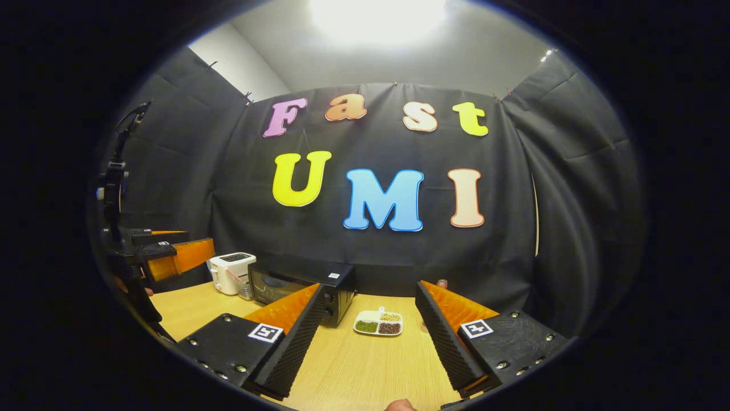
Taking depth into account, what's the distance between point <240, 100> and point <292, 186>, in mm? 1214 millimeters
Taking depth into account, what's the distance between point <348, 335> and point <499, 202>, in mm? 926 millimeters
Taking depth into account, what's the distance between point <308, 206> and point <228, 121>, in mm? 1119 millimeters
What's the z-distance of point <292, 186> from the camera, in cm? 89 centimeters
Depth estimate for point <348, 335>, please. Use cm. 44 centimeters
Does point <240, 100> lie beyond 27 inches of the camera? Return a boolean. true
